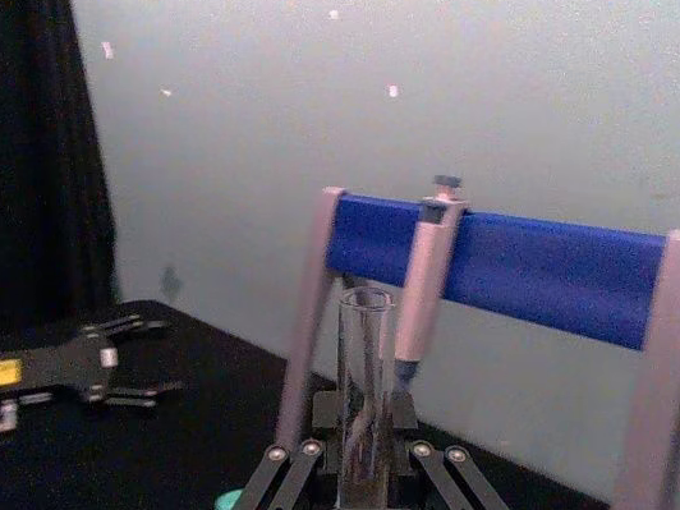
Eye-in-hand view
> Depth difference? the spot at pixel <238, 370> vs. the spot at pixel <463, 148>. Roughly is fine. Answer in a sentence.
Along the depth axis, the spot at pixel <238, 370> lies beyond the spot at pixel <463, 148> by 0.21 m.
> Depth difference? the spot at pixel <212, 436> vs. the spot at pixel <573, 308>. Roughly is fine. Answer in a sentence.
Along the depth axis, the spot at pixel <212, 436> lies beyond the spot at pixel <573, 308> by 0.23 m.
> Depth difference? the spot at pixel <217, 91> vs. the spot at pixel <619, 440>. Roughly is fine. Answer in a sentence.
Along the depth axis, the spot at pixel <217, 91> lies beyond the spot at pixel <619, 440> by 0.27 m.
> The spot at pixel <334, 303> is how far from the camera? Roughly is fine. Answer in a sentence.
In camera coordinates, the spot at pixel <334, 303> has a depth of 0.65 m.
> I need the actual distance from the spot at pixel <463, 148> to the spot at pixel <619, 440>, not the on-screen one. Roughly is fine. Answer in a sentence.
From the spot at pixel <463, 148> to the spot at pixel <619, 440> it is 0.30 m.
